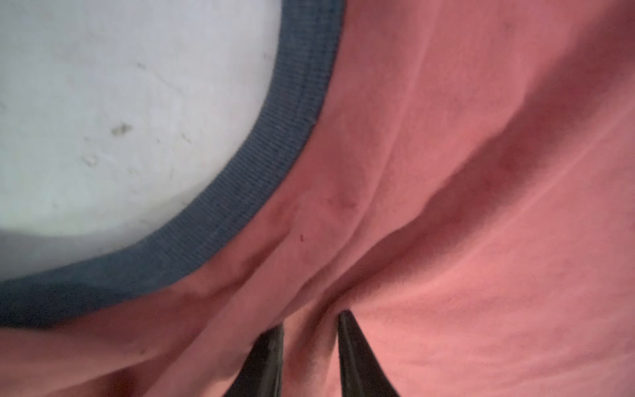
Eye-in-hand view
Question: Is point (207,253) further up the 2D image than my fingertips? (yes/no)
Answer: Yes.

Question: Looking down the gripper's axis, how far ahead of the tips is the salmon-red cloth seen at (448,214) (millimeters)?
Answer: The salmon-red cloth seen at (448,214) is 12 millimeters ahead.

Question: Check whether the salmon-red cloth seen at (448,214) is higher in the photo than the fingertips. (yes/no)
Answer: Yes.

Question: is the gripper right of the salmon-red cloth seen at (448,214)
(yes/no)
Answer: no

